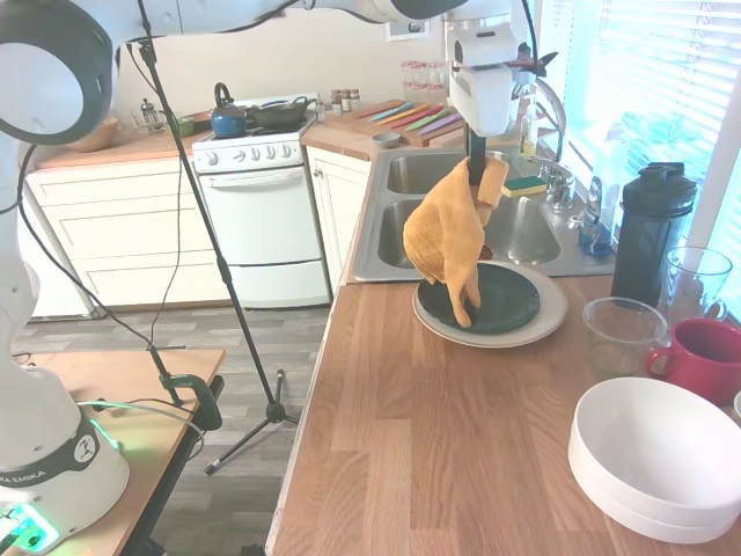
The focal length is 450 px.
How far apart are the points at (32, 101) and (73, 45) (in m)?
0.055
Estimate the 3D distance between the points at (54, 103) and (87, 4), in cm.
9.7
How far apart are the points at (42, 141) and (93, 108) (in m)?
0.052
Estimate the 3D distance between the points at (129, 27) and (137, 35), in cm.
1.8
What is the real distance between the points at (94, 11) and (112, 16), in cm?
1.4
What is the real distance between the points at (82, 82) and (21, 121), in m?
0.057
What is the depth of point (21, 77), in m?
0.350
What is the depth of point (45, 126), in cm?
37.7
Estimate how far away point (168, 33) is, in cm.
44.5
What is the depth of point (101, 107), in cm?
39.7
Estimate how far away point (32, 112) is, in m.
0.365
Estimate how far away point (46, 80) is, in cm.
35.8
